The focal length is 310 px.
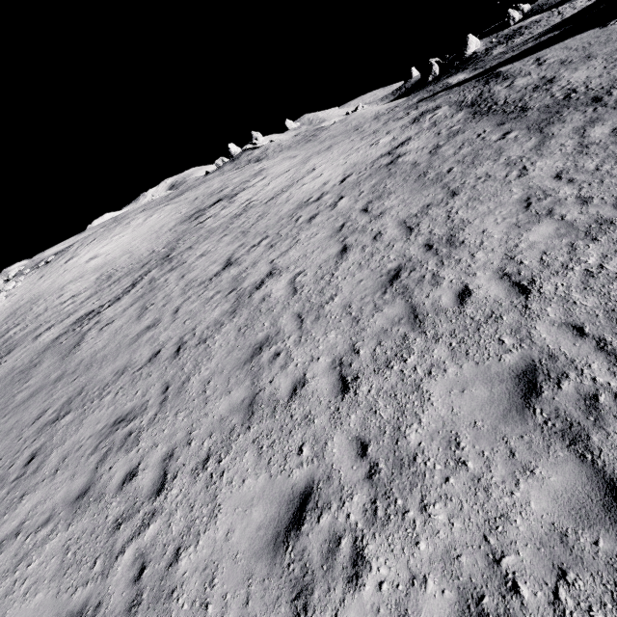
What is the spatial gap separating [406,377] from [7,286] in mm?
30600

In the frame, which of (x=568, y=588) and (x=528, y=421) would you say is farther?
(x=528, y=421)

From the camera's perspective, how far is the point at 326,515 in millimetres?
4582

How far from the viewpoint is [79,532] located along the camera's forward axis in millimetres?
6047

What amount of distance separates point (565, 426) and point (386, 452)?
249 centimetres

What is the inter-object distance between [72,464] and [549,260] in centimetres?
1201

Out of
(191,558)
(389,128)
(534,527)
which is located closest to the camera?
(534,527)

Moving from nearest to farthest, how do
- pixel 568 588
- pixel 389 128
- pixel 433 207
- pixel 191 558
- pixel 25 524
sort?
pixel 568 588
pixel 191 558
pixel 25 524
pixel 433 207
pixel 389 128

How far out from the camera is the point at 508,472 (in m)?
4.11

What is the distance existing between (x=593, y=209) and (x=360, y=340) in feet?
20.5

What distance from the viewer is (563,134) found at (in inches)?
408

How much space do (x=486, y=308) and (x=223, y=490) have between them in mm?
6150

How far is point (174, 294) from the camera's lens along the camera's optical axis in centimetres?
1316

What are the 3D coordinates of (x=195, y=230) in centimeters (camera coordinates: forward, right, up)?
(1972, -724, 496)

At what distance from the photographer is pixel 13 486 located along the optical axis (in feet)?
25.6

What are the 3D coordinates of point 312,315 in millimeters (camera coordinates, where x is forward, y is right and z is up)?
(8344, 117, -196)

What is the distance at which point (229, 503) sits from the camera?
5293mm

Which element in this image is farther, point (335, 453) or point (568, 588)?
point (335, 453)

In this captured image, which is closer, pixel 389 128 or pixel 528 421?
pixel 528 421

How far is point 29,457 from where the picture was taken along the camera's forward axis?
848cm

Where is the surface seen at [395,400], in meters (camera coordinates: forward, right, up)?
(5.54, 1.57, -1.65)

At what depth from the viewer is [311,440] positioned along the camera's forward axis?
5.59 m

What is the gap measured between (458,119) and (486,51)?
48.2m
